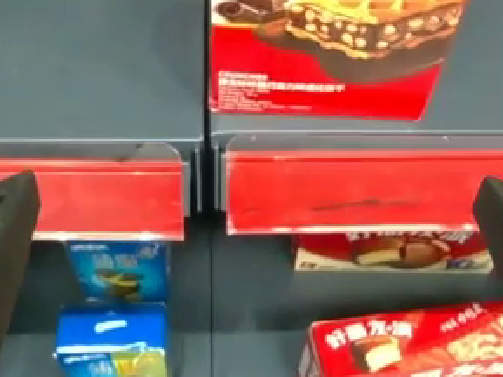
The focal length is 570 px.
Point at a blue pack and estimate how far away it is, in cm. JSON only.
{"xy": [112, 337], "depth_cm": 49.7}
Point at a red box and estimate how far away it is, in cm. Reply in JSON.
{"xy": [394, 360], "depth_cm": 50.4}
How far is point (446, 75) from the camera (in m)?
0.28
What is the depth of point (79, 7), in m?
0.32
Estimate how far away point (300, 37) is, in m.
0.23
